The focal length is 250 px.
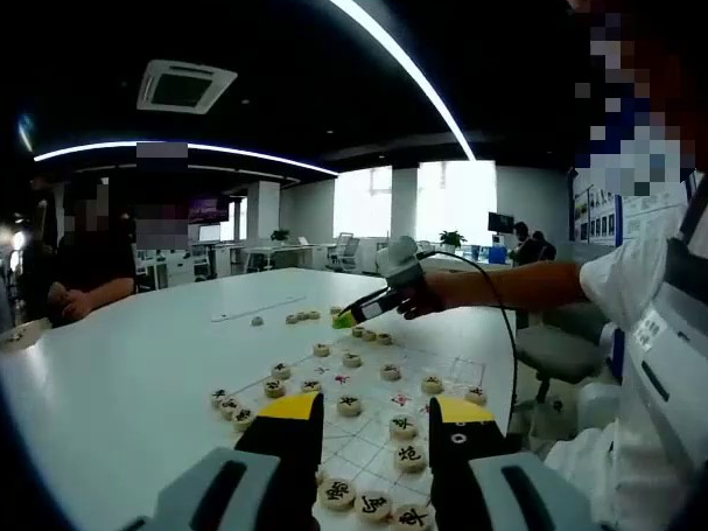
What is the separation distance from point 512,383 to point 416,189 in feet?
16.576

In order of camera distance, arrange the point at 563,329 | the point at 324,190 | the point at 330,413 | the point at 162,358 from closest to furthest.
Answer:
1. the point at 330,413
2. the point at 162,358
3. the point at 563,329
4. the point at 324,190

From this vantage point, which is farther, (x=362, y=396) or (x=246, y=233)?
(x=246, y=233)

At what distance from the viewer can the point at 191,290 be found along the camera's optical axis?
808 mm

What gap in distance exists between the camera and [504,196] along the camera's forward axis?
3.844m

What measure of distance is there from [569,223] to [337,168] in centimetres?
540.0

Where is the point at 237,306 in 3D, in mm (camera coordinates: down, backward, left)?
(108, -623, 325)

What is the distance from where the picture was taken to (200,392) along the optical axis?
0.237 meters

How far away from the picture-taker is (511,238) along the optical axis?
145.81 inches

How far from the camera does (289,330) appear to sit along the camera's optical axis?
1.537 feet

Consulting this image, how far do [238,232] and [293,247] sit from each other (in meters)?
3.346

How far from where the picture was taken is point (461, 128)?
2905mm

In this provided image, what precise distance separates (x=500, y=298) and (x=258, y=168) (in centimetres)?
632.0

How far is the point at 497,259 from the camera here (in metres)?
2.030

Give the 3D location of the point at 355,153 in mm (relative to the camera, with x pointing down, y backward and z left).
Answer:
(-2286, -4660, -1)

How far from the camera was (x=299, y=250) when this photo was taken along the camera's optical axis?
14.577 ft

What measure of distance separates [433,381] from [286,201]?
749.1 cm

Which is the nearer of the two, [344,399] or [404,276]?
[344,399]

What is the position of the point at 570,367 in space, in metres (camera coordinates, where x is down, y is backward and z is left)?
(0.347, -0.561, -0.769)

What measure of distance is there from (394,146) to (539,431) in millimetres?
4589

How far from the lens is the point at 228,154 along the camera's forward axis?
14.453 feet

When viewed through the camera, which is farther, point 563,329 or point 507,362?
point 563,329

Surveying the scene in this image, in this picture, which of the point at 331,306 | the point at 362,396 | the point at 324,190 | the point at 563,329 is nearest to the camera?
the point at 362,396
